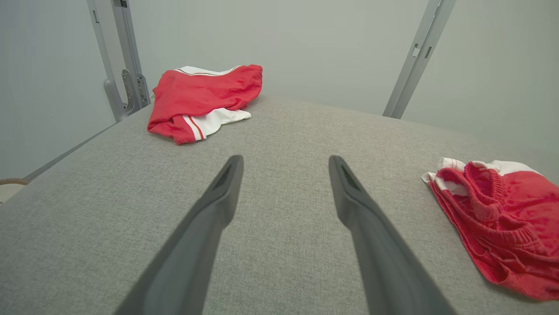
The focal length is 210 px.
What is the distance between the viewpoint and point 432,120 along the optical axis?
0.71 metres

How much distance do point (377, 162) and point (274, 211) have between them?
0.569ft

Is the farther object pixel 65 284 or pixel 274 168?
pixel 274 168

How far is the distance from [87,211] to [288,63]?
628mm

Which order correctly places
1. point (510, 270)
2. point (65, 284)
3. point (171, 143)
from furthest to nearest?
point (171, 143), point (510, 270), point (65, 284)

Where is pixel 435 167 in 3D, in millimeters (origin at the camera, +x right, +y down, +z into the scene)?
(236, 25, 314)

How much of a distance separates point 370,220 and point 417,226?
0.649ft

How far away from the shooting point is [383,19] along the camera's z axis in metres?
0.58

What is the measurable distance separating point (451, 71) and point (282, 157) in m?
0.67

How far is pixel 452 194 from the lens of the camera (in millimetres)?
246

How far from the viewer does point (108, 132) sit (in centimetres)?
29.8

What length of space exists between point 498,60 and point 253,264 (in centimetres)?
87.0

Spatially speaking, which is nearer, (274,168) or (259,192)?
(259,192)

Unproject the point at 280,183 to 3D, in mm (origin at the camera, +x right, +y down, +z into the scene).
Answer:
(2, 38, 247)

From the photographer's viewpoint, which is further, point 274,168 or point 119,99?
point 119,99

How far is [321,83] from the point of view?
69.6 centimetres

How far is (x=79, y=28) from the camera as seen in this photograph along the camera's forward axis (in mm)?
538

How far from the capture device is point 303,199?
0.23 meters

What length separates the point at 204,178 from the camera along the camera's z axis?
23.8 centimetres

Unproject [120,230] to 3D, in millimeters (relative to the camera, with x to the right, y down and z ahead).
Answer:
(-140, 71, 183)

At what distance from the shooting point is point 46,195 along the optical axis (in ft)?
0.66

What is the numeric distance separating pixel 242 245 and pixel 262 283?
0.04 meters

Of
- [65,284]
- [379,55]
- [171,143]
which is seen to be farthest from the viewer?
[379,55]
